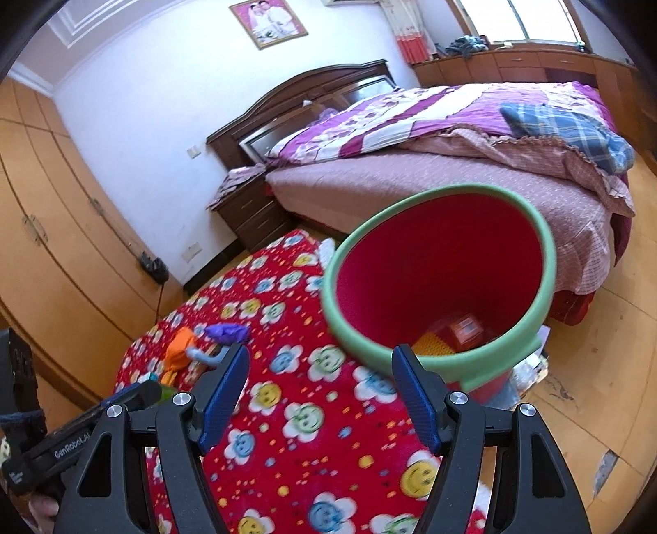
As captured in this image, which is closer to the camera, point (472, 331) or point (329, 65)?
point (472, 331)

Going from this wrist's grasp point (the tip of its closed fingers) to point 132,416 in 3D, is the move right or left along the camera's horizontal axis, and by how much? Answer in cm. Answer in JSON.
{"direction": "left", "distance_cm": 6.9}

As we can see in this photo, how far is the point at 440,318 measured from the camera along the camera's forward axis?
392 millimetres

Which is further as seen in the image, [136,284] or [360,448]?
[136,284]

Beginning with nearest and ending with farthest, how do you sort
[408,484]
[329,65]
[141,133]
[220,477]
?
[408,484] < [220,477] < [141,133] < [329,65]

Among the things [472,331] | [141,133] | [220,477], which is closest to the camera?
[220,477]

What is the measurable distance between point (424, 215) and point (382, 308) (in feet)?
0.465

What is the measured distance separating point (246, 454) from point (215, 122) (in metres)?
2.172

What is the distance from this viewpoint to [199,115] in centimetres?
152.5

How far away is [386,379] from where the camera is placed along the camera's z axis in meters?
0.192

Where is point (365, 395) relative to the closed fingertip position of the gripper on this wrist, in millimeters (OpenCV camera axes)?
(32, 52, 52)

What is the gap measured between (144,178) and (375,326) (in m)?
2.063

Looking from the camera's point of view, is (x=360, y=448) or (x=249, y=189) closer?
(x=360, y=448)

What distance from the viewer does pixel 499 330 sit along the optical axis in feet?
1.061

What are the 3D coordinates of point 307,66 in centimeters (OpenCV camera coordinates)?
(-14.7, -200.0, 173.1)

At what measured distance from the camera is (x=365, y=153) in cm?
100.8

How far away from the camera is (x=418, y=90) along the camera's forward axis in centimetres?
176.0

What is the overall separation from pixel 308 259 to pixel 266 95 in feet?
6.709

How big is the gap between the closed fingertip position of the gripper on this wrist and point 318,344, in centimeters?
11.6

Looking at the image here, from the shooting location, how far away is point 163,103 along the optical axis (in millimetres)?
1331

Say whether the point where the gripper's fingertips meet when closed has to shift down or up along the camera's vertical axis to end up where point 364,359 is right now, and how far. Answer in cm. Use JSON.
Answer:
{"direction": "down", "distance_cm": 2.8}

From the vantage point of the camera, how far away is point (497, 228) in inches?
9.90

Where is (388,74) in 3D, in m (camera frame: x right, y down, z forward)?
(0.730, -2.297, 2.057)

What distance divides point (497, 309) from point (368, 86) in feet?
8.677

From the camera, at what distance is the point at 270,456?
0.177m

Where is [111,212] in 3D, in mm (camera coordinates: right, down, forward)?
(-1510, -491, 1285)

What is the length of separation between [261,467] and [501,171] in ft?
2.275
